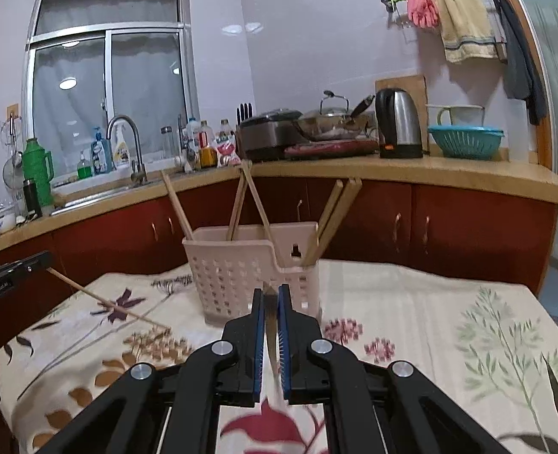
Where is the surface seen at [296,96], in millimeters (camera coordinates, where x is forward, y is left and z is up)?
(1435, -110, 781)

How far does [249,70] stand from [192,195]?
1.232m

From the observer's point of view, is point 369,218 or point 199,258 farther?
point 369,218

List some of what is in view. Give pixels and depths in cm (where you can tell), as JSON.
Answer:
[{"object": "wooden chopstick", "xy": [86, 291]}, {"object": "table", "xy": [460, 328], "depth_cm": 29.0}]

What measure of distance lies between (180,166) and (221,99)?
55.4cm

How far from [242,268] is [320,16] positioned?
148.3 centimetres

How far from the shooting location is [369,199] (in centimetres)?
66.6

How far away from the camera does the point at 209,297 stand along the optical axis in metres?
0.371

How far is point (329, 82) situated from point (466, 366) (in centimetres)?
138.9

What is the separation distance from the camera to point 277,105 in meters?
1.569

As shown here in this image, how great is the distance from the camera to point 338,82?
1200 millimetres

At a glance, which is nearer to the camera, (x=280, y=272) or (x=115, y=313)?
(x=280, y=272)

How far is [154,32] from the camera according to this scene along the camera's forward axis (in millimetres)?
1269

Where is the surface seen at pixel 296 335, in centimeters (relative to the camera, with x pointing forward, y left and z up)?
(8.4, -0.6, -3.7)

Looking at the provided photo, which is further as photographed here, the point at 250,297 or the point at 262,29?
the point at 262,29

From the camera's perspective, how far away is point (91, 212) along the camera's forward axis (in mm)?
685

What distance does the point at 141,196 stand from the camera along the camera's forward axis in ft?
2.638

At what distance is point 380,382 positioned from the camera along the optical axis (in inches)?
2.54
